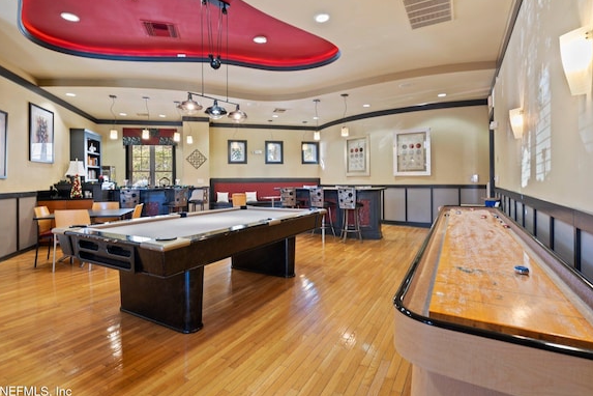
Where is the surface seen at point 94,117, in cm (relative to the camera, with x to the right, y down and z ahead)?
(-587, -234, 847)

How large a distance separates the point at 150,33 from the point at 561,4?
4.84 m

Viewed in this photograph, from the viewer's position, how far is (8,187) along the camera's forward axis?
484cm

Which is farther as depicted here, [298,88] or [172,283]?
[298,88]

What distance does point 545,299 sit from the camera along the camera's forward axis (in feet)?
3.57

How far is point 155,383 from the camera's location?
190cm

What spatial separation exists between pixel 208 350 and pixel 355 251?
359 cm

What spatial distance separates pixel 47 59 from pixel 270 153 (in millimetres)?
6365

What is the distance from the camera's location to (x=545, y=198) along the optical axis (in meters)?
2.27

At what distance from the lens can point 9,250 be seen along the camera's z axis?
4.87 metres

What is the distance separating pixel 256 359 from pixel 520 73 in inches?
145

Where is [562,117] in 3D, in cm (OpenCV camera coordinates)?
(165, -50, 189)

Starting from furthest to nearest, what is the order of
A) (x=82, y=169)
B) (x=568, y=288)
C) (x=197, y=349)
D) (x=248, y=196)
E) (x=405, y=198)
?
1. (x=248, y=196)
2. (x=405, y=198)
3. (x=82, y=169)
4. (x=197, y=349)
5. (x=568, y=288)

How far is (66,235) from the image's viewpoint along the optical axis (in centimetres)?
245

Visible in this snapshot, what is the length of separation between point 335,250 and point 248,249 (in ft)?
9.77

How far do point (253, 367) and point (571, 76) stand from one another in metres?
2.53

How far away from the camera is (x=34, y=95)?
5.57 meters

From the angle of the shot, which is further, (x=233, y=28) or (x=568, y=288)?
(x=233, y=28)

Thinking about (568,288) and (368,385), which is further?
(368,385)

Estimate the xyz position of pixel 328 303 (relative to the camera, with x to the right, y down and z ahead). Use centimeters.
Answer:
(33, 109, 314)

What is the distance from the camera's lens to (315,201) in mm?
6745

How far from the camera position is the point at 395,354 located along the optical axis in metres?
2.28

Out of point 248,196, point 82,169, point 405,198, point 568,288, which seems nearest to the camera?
point 568,288
